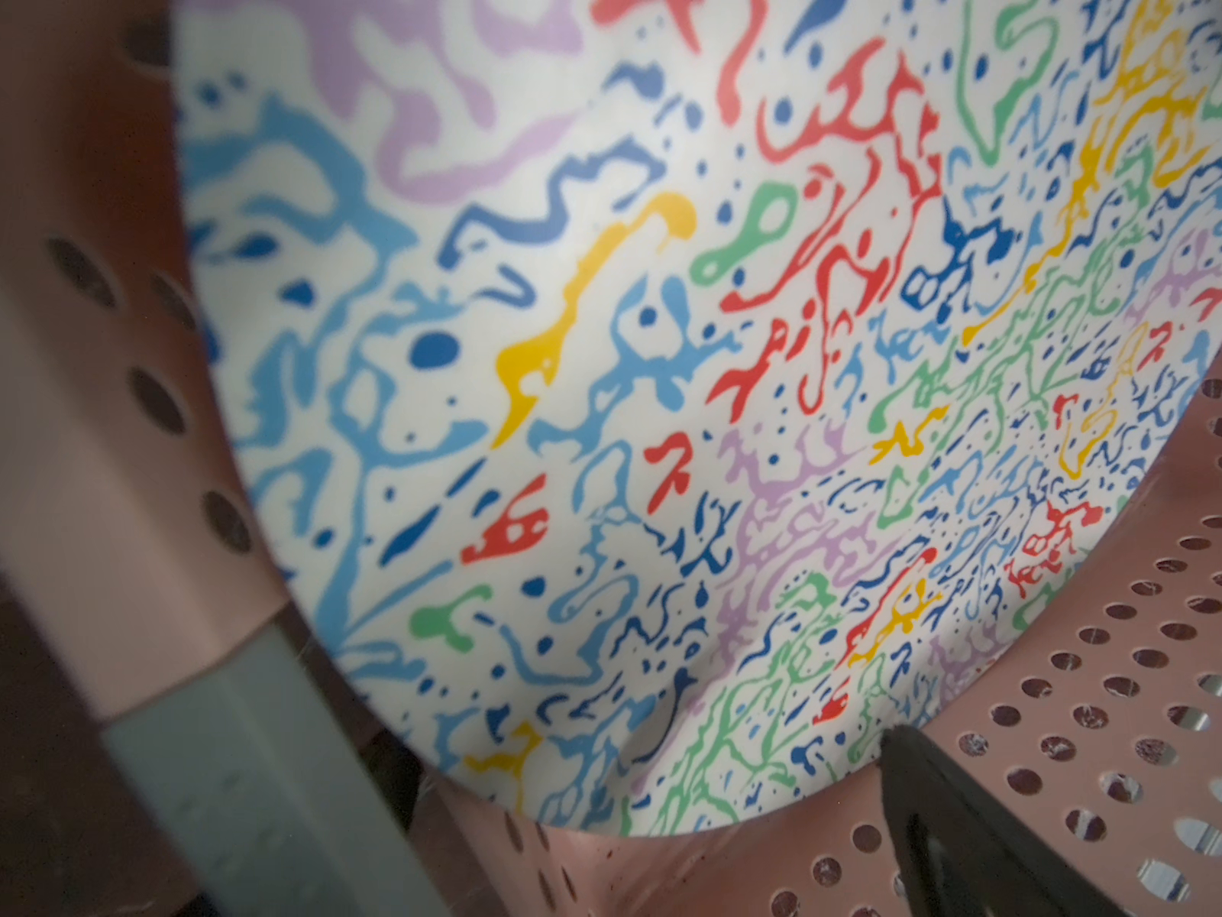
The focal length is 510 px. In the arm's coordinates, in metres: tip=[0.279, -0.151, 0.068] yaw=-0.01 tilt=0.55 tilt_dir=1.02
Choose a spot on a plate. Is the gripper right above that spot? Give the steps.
Plate: pixel (716, 322)
Going straight down, the gripper lands at: (631, 718)
Gap right in the picture ≈ 0.006 m
Gap up in the picture ≈ 0.070 m
Picture right, in the arm's axes = (cos(yaw), sin(yaw)) = (cos(-0.01), sin(-0.01)) = (1.000, -0.010)
Picture up, in the arm's axes = (-sin(yaw), cos(yaw)) = (0.010, 1.000)
Move = gap right × picture right + gap up × picture up = 0.006 × (1.000, -0.010) + 0.070 × (0.010, 1.000) = (0.007, 0.070) m
New position = tip + move = (0.279, -0.151) + (0.007, 0.070) = (0.286, -0.081) m
Length of the move = √(0.007² + 0.070²) = 0.070 m
Lined up (within 0.02 m)? 0.070 ≥ 0.02, so no
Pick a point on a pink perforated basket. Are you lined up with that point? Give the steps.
Pink perforated basket: pixel (1169, 730)
Going straight down, the gripper lands at: (631, 718)
Gap right in the picture ≈ 0.166 m
Gap up in the picture ≈ -0.027 m
Picture right, in the arm's axes = (cos(yaw), sin(yaw)) = (cos(-0.01), sin(-0.01)) = (1.000, -0.010)
Picture up, in the arm's axes = (-sin(yaw), cos(yaw)) = (0.010, 1.000)
Move = gap right × picture right + gap up × picture up = 0.166 × (1.000, -0.010) + (-0.027) × (0.010, 1.000) = (0.166, -0.029) m
New position = tip + move = (0.279, -0.151) + (0.166, -0.029) = (0.445, -0.180) m
Length of the move = √(0.166² + (-0.029)²) = 0.169 m
Lined up (within 0.02 m)? 0.169 ≥ 0.02, so no
